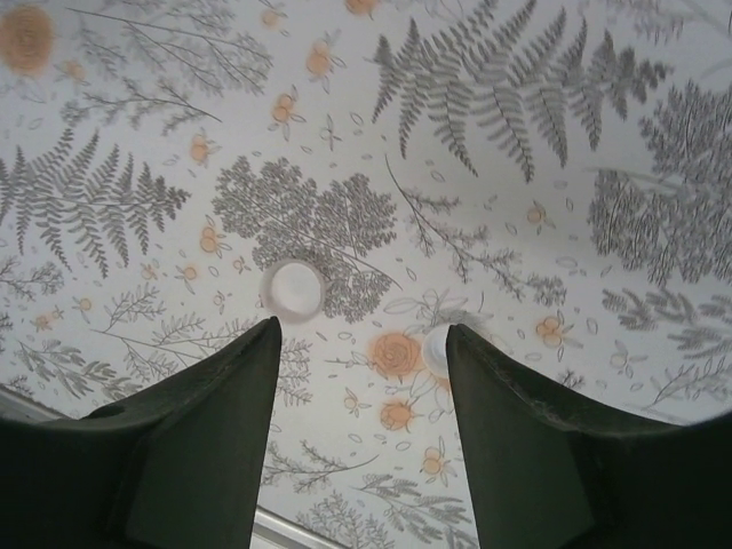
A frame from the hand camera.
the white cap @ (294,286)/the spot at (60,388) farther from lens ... the spot at (60,388)
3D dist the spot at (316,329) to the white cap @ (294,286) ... 0.03 m
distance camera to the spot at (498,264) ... 0.26 m
